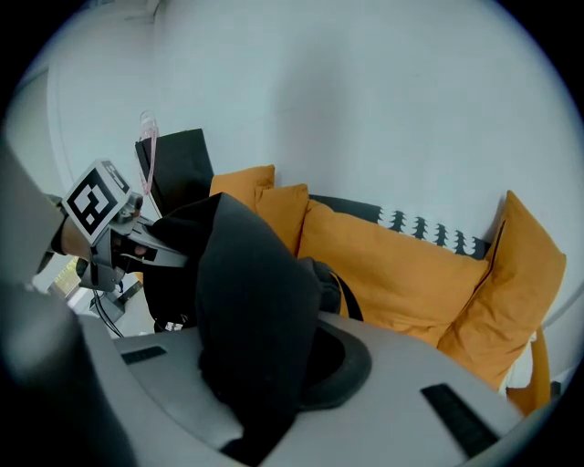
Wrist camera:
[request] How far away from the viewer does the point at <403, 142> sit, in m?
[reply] 0.250
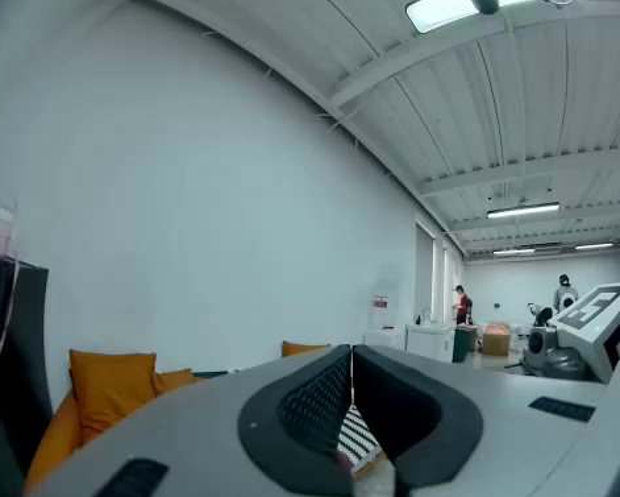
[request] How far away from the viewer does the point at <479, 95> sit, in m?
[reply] 1.084
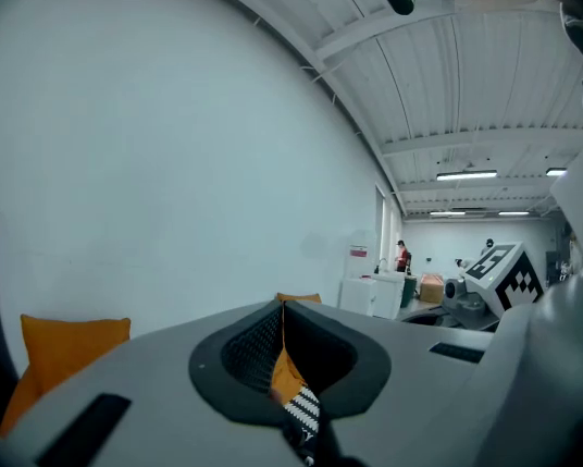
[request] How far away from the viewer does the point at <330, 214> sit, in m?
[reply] 1.387
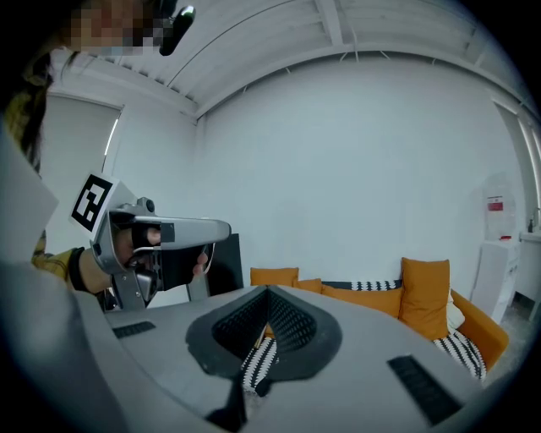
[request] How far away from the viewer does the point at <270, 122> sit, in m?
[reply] 1.021
